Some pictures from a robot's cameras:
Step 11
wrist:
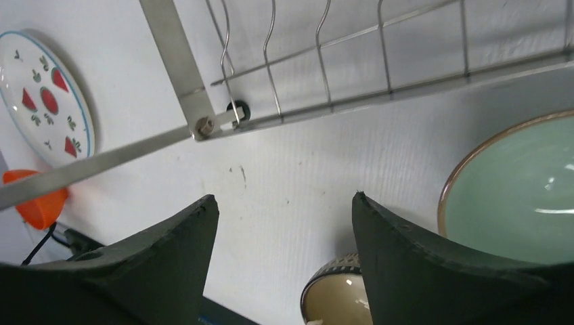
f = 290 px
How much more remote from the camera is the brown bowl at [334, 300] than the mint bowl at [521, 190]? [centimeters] The difference in camera distance, the brown bowl at [334, 300] minus the mint bowl at [521, 190], is 7.9 cm.
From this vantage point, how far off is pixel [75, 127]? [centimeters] From the lens, pixel [75, 127] is about 41.8 cm away.
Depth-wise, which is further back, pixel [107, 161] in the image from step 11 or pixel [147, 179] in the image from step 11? Of pixel [107, 161] in the image from step 11 and pixel [147, 179] in the image from step 11, the one sitting further away is pixel [147, 179] in the image from step 11.
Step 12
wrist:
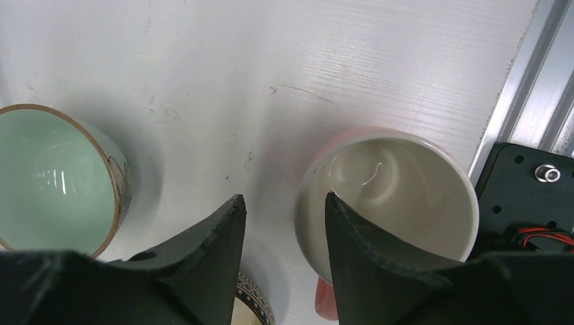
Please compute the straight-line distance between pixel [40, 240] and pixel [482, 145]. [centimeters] The Euclidean distance from pixel [40, 240] to pixel [482, 145] measures 34.8 cm.
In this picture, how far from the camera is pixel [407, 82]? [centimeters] The picture puts pixel [407, 82] at a depth of 21.6 cm.
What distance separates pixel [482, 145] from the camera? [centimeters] From where the picture was taken, pixel [482, 145] is about 21.8 cm away.
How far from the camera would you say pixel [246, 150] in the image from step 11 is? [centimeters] Pixel [246, 150] in the image from step 11 appears at a camera distance of 29.7 cm.
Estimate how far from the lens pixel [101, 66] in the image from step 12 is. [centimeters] The camera is separated from pixel [101, 66] in the image from step 12 by 24.8 cm.
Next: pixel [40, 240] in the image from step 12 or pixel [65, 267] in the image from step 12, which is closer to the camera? In the depth comparison of pixel [40, 240] in the image from step 12 and pixel [65, 267] in the image from step 12, the closer one is pixel [65, 267] in the image from step 12.
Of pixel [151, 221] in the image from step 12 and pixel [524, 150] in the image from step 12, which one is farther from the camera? Depth comparison of pixel [524, 150] in the image from step 12 and pixel [151, 221] in the image from step 12: the farther is pixel [151, 221] in the image from step 12.
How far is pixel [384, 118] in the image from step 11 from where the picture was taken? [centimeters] The camera sees pixel [384, 118] in the image from step 11 at a depth of 22.2 cm.
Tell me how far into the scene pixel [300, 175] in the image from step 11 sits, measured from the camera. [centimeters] Seen from the camera, pixel [300, 175] in the image from step 11 lies at a depth of 27.9 cm.
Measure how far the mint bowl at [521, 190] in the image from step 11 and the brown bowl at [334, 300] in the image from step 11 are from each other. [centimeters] Going straight from the mint bowl at [521, 190] in the image from step 11 to the brown bowl at [334, 300] in the image from step 11 covers 18.0 cm.
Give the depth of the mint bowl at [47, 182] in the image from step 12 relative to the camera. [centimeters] The mint bowl at [47, 182] in the image from step 12 lies at roughly 23.8 cm from the camera.
